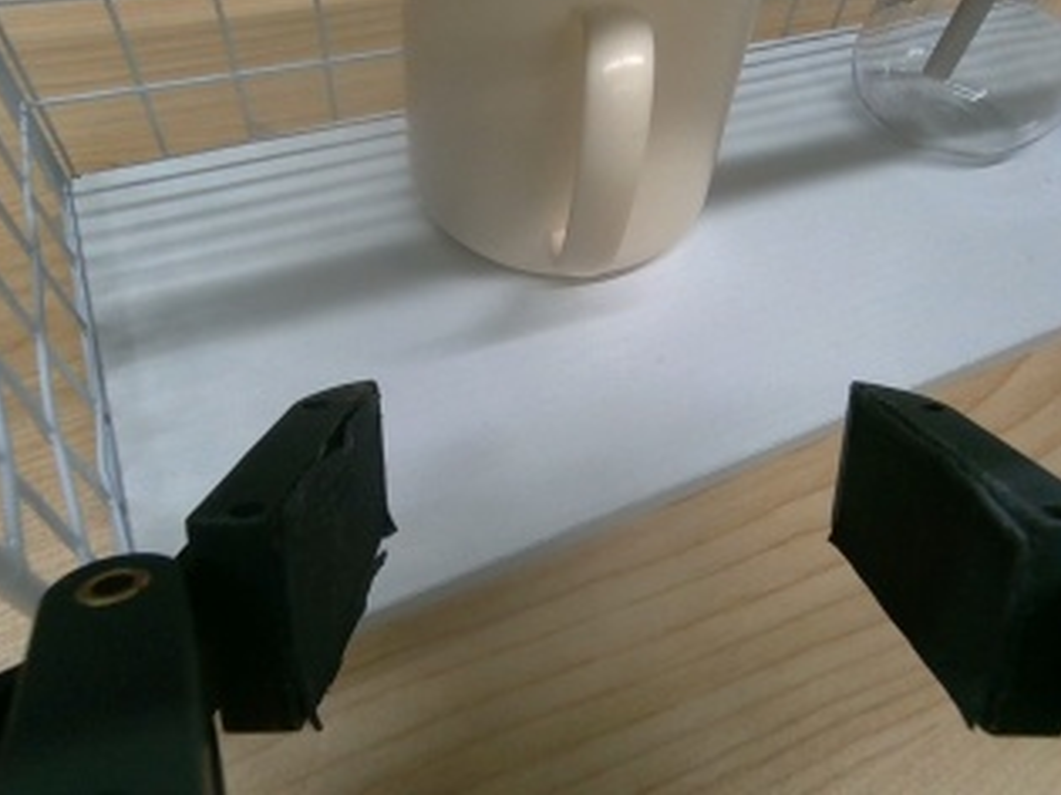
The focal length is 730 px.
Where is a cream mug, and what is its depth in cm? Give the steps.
Location: (517, 190)
Edge pixels: (409, 131), (722, 131)
Size in pixels = 722 - 409 = 313 px
True size ≈ 7.5 cm
Distance = focal length × true size / size in pixels = 730 × 7.5 / 313 = 17.5 cm
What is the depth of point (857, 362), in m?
0.186
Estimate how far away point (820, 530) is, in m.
0.176
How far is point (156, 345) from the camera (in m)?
0.171
